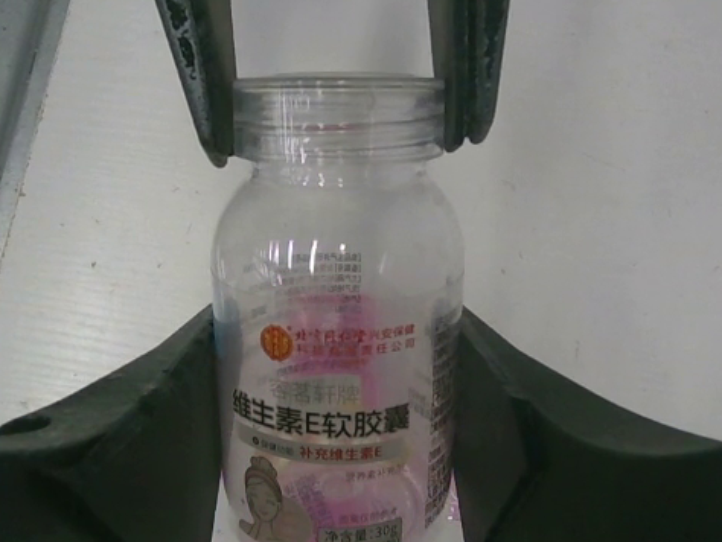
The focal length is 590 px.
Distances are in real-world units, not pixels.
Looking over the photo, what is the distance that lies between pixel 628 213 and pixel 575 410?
0.790 feet

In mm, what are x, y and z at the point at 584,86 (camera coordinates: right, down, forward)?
(115, -95, 303)

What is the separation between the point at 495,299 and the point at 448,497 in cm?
16.4

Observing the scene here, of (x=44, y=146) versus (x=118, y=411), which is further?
(x=44, y=146)

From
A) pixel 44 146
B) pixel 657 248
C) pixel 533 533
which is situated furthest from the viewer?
pixel 657 248

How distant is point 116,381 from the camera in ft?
0.312

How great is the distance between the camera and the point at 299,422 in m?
0.104

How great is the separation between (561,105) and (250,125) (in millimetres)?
240

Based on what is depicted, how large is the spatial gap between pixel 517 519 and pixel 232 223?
6.7 cm

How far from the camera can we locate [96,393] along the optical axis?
3.54 inches

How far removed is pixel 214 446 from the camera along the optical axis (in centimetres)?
12.1

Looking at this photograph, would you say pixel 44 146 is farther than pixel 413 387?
Yes

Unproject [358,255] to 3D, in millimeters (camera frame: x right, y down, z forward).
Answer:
(0, -3, 99)

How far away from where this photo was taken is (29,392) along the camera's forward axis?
25.3cm

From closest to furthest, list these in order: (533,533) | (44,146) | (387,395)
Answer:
(533,533)
(387,395)
(44,146)

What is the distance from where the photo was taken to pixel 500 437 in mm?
93

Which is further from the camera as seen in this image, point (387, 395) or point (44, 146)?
point (44, 146)

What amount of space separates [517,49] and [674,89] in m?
0.086

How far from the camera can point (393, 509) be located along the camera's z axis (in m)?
0.112

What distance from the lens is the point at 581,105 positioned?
301 mm

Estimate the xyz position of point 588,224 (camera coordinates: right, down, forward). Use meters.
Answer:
(0.112, -0.023, 0.293)

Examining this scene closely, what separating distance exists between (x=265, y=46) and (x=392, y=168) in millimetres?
213

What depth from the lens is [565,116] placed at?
299 millimetres
